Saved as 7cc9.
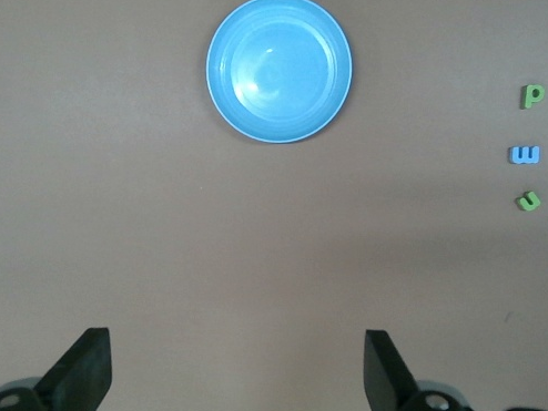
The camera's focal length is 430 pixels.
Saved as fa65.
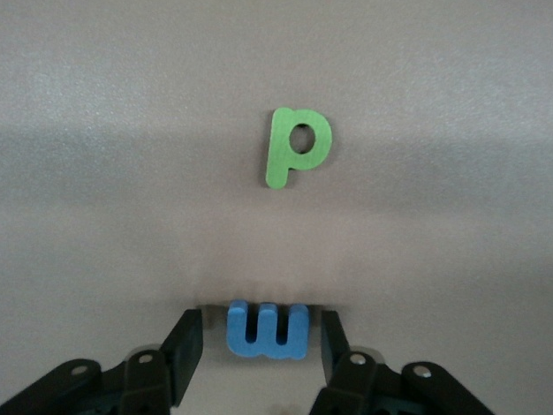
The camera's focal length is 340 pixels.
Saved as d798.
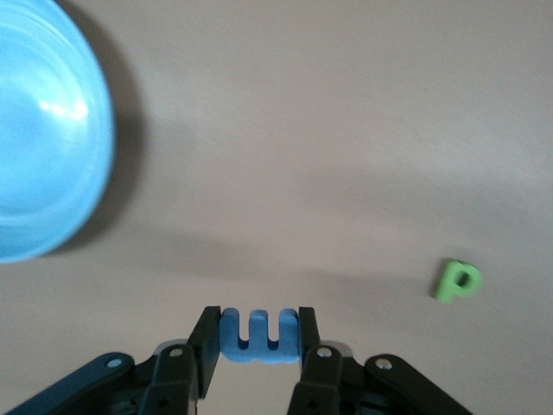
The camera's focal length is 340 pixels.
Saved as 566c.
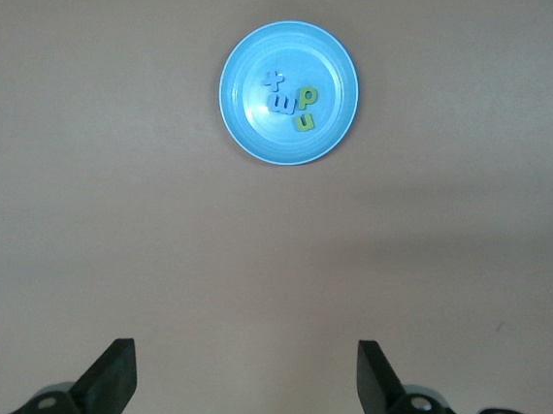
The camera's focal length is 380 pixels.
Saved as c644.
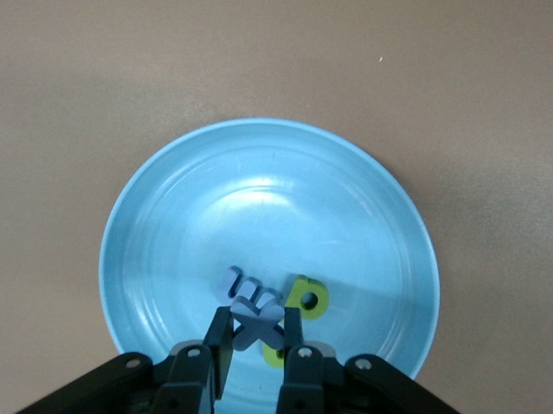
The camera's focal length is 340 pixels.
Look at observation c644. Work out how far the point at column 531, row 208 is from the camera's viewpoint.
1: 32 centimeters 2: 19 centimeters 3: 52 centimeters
2
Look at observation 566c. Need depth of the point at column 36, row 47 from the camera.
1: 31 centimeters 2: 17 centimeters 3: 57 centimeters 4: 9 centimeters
3
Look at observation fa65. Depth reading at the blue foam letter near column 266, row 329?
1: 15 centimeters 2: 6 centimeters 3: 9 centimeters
1
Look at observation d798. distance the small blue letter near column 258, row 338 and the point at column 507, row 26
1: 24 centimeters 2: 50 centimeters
1
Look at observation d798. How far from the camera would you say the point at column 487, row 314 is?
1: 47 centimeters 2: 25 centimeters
2
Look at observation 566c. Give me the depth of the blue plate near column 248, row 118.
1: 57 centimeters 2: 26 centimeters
1
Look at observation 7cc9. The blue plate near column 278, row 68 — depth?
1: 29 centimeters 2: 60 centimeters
2
